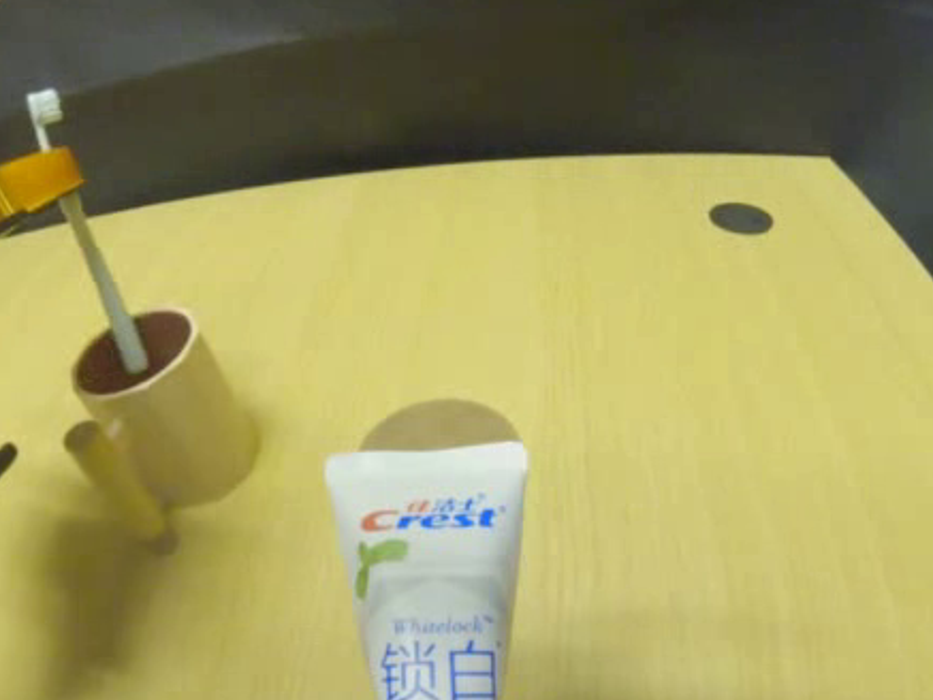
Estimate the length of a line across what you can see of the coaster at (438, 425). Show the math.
Physical size ≈ 7.2 cm
Opposite edges: (378, 424), (511, 424)
Size in the image = 511 - 378 = 133 px
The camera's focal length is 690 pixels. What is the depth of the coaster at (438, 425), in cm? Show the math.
Depth = focal length × physical size / size in the image = 690 × 7.2 / 133 = 37.4 cm
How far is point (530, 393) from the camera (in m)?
0.381
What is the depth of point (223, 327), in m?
0.472
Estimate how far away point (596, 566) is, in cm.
29.6
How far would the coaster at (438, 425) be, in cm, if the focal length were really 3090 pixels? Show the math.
Depth = focal length × physical size / size in the image = 3090 × 7.2 / 133 = 167.3 cm
